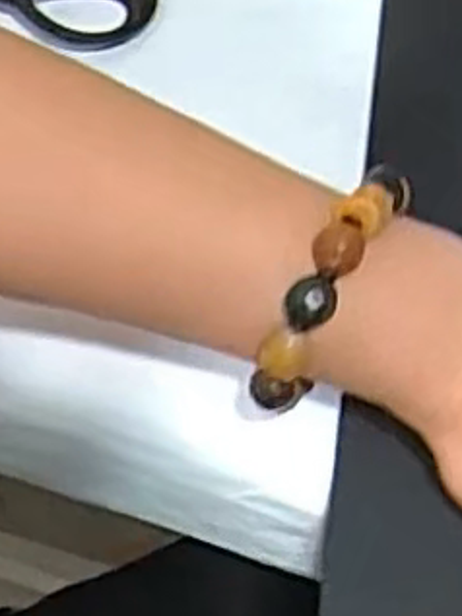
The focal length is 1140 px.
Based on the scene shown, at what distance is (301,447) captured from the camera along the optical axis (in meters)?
0.37

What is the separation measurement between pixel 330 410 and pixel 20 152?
0.462ft

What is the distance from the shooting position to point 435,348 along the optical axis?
311mm

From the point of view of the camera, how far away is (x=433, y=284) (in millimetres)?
315

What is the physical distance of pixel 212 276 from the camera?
312 millimetres

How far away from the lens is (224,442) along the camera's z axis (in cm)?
37.1

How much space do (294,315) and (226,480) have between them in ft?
0.33

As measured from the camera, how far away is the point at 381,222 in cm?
30.9

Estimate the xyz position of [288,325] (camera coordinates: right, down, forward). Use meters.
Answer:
(0.015, 0.004, 0.296)

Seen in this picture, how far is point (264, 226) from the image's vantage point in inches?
12.27

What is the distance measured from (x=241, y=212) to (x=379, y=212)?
1.48 inches

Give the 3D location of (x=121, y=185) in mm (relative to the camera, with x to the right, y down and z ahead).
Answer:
(-29, -32, 298)

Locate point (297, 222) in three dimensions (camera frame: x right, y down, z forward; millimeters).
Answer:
(19, -24, 314)

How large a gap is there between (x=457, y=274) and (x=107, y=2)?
0.676 ft

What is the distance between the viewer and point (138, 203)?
0.987 ft

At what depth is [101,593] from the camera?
56.7 centimetres
